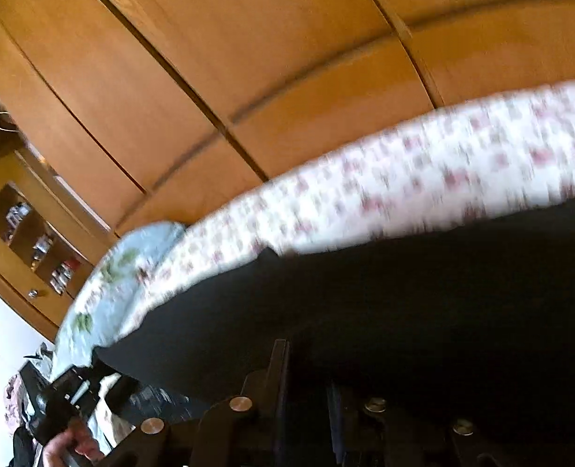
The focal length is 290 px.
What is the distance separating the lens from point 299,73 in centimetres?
45.4

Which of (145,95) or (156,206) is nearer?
(145,95)

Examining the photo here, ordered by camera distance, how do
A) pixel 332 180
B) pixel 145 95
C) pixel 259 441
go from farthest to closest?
pixel 145 95, pixel 332 180, pixel 259 441

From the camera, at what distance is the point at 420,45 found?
34.6cm

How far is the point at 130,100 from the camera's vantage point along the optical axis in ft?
1.90

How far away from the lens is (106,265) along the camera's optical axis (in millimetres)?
738

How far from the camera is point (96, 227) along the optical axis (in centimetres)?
205.8

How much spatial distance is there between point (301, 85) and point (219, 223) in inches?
12.99

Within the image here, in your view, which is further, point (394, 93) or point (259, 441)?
point (394, 93)

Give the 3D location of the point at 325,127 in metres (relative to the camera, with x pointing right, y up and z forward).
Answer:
(0.069, 0.200, 0.515)

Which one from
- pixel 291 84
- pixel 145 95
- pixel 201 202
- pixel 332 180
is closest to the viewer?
pixel 332 180

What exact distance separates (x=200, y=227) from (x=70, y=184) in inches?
29.17

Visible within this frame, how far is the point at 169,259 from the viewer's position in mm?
680

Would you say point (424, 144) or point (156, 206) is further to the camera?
point (156, 206)

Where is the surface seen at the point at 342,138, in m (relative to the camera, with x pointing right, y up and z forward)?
(0.100, 0.182, 0.518)

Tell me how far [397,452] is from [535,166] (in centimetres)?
27.3

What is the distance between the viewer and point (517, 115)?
0.25 m

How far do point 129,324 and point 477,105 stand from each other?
30.99 inches

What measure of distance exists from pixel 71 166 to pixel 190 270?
77.0 cm

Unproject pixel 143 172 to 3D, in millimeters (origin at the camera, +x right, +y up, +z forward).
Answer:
(-416, 186, 752)

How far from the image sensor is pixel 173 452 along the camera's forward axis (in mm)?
58

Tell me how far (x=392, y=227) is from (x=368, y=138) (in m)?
0.28

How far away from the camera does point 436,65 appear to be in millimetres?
358
